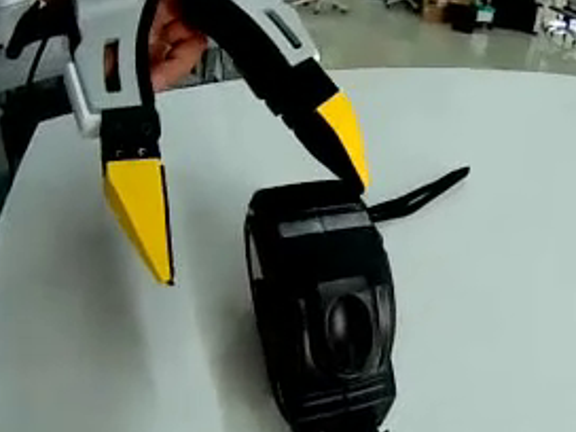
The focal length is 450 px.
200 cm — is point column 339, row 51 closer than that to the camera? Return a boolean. False
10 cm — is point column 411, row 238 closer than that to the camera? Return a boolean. False
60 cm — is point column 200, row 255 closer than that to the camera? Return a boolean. True
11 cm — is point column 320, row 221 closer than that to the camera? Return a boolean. False
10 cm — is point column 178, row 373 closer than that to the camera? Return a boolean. False
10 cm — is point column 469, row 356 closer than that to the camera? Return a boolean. False
